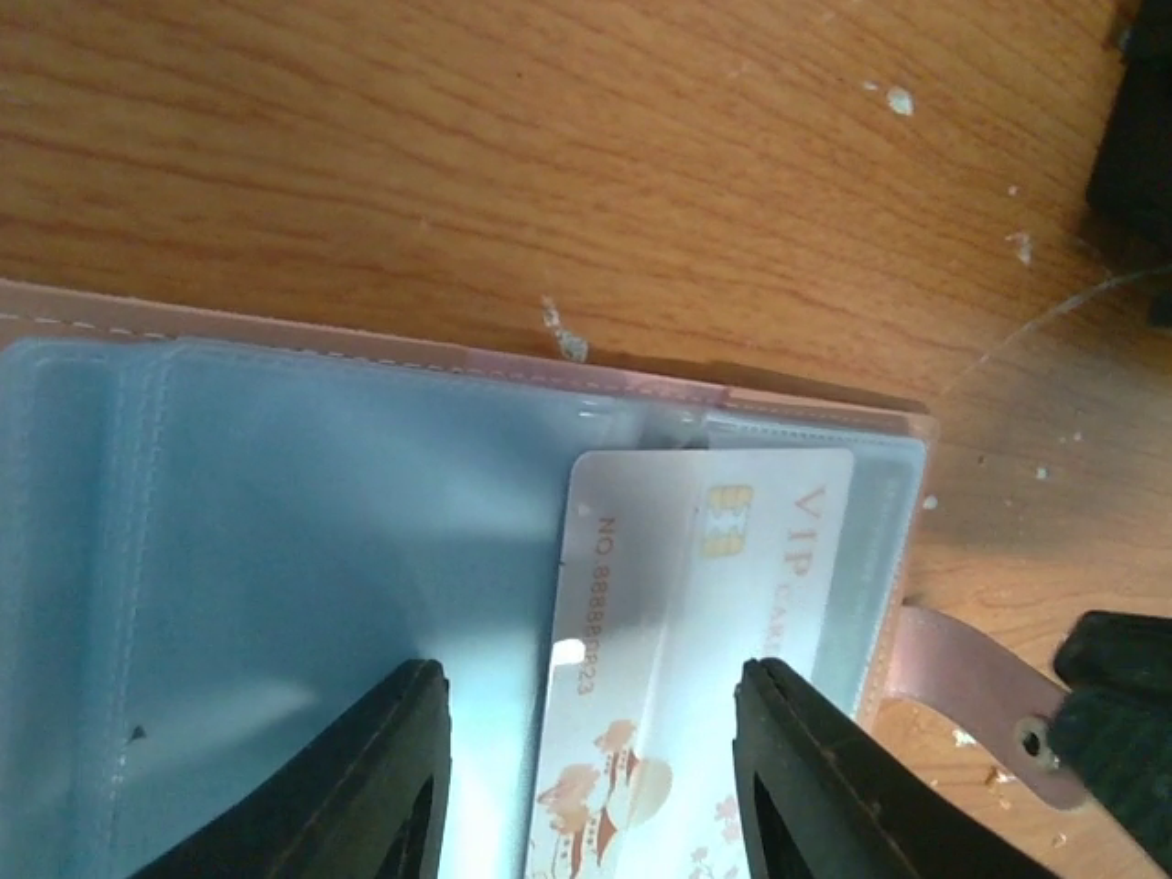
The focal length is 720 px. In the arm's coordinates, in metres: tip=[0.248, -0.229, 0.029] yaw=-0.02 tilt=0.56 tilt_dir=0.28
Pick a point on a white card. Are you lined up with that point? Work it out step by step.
White card: pixel (698, 553)
Spot straight below the gripper: (558, 670)
Offset right in the picture ≈ 0.025 m
Offset up in the picture ≈ 0.012 m
Picture right, in the arm's axes = (cos(yaw), sin(yaw)) = (cos(-0.02), sin(-0.02)) = (1.000, -0.020)
Picture up, in the arm's axes = (-sin(yaw), cos(yaw)) = (0.020, 1.000)
Move = offset right · picture right + offset up · picture up = 0.025 · (1.000, -0.020) + 0.012 · (0.020, 1.000) = (0.025, 0.011) m
Goal = tip + move = (0.248, -0.229) + (0.025, 0.011) = (0.273, -0.218) m
Length of the move = √(0.025² + 0.011²) = 0.027 m
Lined up (within 0.02 m)? 0.027 ≥ 0.02, so no
